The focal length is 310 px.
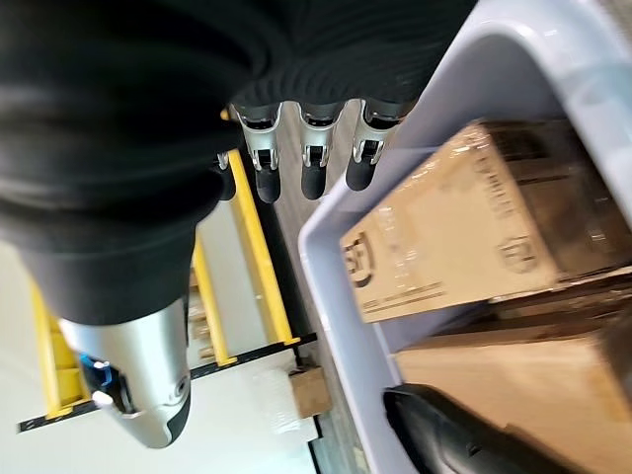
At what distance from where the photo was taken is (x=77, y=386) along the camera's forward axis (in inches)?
45.35

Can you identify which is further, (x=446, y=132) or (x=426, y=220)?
(x=426, y=220)

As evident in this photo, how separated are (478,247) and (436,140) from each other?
9.7cm

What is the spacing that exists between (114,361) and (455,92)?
0.244m

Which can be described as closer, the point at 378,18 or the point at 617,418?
the point at 378,18

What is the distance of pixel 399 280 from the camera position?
0.345 meters

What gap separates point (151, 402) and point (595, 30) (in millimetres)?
202

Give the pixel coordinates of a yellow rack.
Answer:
(251, 247)

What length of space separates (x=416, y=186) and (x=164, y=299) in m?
0.273

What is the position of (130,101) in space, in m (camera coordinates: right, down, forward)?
(-0.026, -0.023, 0.047)

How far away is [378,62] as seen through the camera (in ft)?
0.241

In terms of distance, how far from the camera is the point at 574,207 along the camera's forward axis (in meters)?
0.229

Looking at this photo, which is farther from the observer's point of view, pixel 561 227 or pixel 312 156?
pixel 561 227

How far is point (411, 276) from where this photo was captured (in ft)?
1.067

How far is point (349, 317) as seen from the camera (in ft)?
1.500

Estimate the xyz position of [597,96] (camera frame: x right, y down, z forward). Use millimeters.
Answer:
(118, -62, 122)

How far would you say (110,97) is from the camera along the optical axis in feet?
0.149

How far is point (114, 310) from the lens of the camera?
6.3 centimetres
